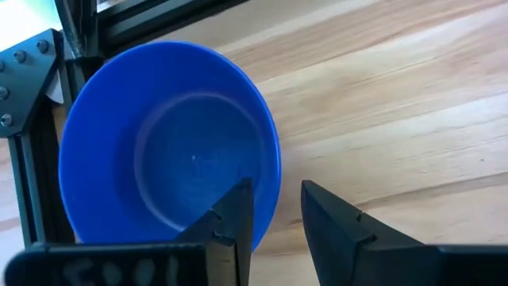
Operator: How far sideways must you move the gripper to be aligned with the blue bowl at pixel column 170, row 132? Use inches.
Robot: That's 2.6 inches to the left.
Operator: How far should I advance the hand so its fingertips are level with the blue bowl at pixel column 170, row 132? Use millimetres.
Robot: Approximately 66 millimetres.
